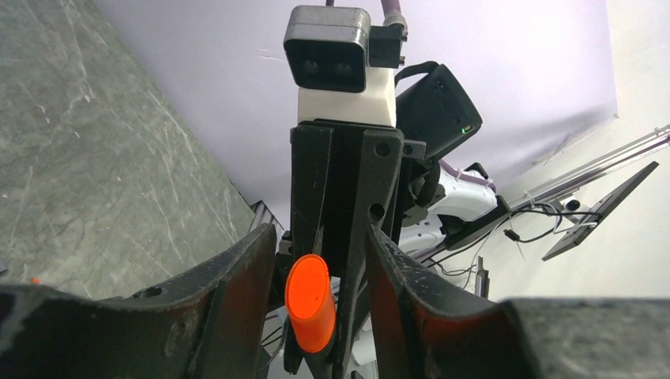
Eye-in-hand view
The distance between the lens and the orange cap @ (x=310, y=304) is 12 cm.
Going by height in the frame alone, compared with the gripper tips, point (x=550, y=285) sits lower.
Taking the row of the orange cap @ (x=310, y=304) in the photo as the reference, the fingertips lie above it.
